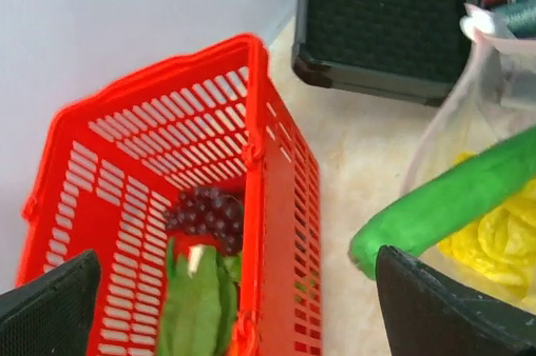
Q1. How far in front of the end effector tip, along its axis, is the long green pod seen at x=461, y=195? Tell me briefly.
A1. About 8.2 centimeters, forward only.

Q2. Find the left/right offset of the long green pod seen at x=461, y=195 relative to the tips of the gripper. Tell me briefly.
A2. 12.2 centimeters right, roughly.

